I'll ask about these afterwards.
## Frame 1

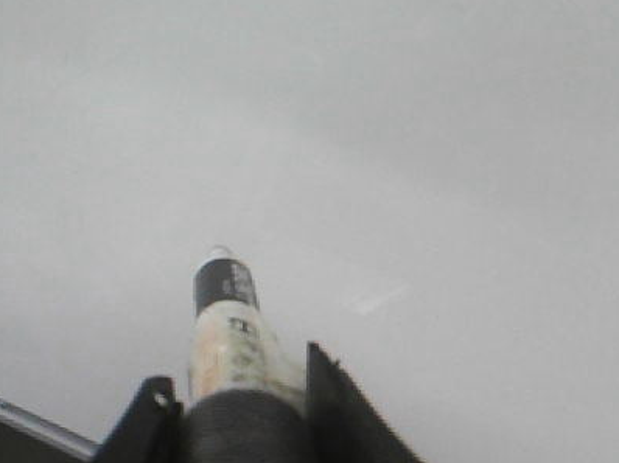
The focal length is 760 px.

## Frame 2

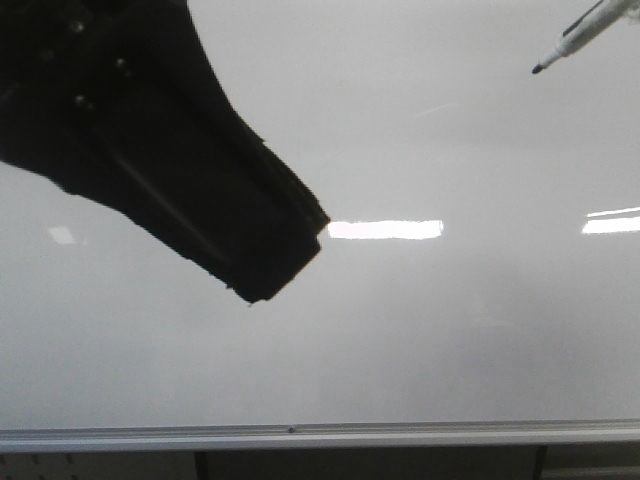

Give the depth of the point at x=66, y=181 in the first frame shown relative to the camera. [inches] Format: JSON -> {"answer_in": 15.0}
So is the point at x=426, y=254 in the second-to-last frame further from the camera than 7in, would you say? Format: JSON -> {"answer": true}
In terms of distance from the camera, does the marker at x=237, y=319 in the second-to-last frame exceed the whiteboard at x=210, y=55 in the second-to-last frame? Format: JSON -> {"answer": false}
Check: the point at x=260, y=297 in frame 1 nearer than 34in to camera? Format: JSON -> {"answer": true}
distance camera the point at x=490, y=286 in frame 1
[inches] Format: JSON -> {"answer_in": 13.1}
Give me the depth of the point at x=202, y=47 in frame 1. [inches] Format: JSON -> {"answer_in": 13.1}
